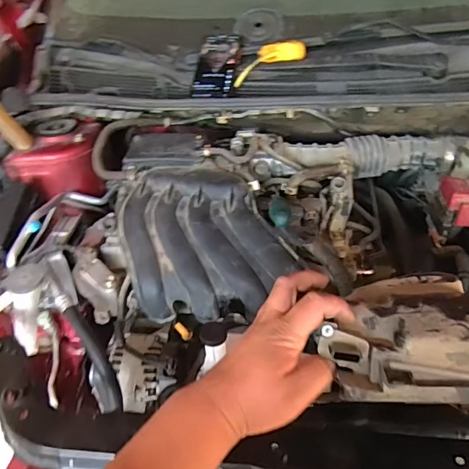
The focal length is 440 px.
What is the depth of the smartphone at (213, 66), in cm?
85.2
